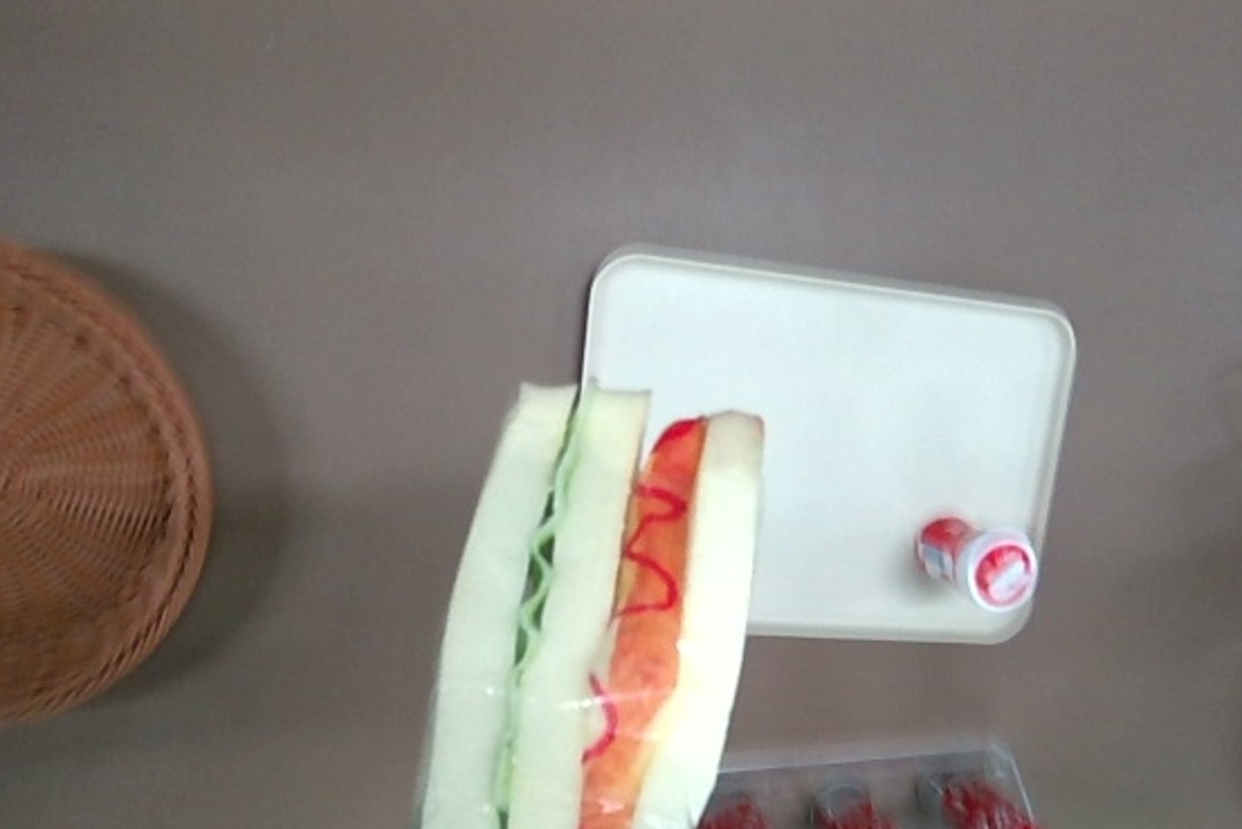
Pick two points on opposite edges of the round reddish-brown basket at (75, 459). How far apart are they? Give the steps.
Actual size ≈ 25.5 cm
Edge pixels: (78, 275), (78, 702)
Apparent size = 702 − 275 = 427 px
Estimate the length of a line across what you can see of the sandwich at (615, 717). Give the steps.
Actual size ≈ 4.5 cm
Edge pixels: (434, 689), (724, 735)
Apparent size = √((724 − 434)² + (735 − 689)²) = 294 px
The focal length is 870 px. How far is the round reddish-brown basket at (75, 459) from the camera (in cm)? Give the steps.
Depth = focal length × actual size ÷ apparent size = 870 × 25.5 ÷ 427 = 52.0 cm
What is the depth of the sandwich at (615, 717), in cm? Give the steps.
Depth = focal length × actual size ÷ apparent size = 870 × 4.5 ÷ 294 = 13.3 cm
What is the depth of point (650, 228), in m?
0.597
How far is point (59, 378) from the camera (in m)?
0.528
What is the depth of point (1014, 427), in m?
0.675
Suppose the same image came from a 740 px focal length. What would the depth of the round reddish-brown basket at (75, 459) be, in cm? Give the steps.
Depth = focal length × actual size ÷ apparent size = 740 × 25.5 ÷ 427 = 44.2 cm
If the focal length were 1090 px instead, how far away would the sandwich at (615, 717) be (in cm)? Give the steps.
Depth = focal length × actual size ÷ apparent size = 1090 × 4.5 ÷ 294 = 16.7 cm
